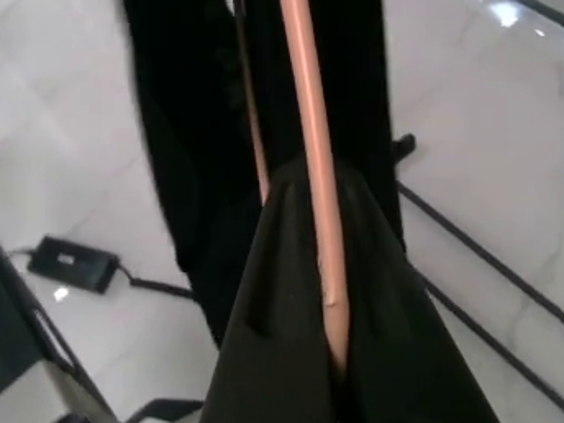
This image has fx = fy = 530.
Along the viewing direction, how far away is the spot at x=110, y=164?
1434mm.
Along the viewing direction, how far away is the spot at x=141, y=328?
1201mm.
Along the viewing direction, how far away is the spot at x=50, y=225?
1359mm.
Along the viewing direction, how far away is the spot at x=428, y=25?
1568mm.
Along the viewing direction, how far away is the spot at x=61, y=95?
1595mm.
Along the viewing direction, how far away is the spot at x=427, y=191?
1294mm.
